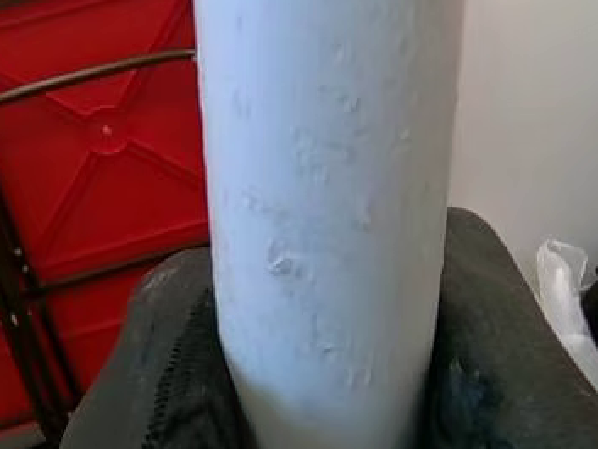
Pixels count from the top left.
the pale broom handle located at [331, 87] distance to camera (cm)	5.7
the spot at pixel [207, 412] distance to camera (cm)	6.3
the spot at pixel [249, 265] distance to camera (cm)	6.2
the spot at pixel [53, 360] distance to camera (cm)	101.2
